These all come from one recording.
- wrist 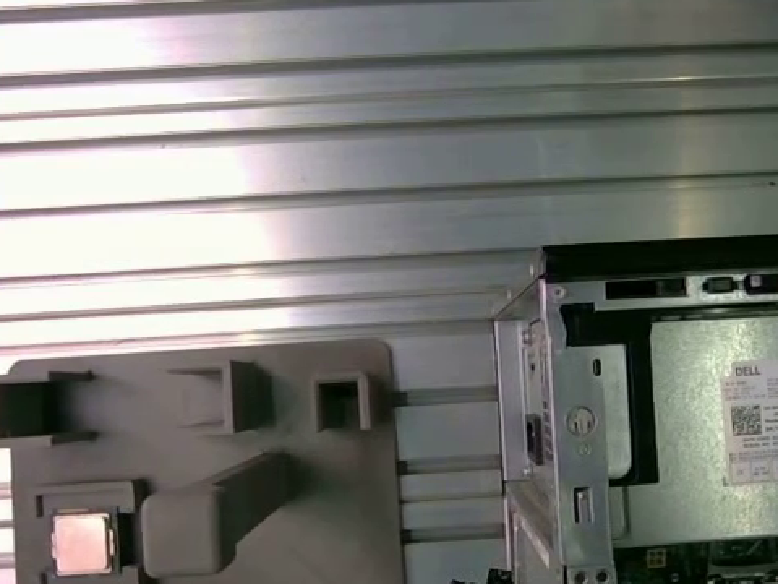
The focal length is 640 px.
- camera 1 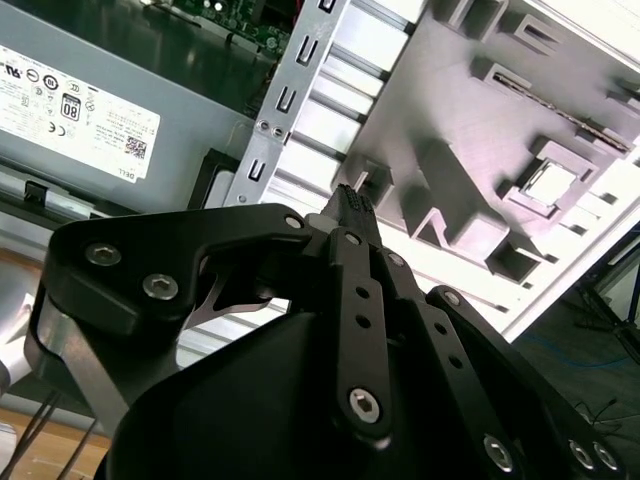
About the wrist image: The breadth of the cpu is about 33 millimeters.
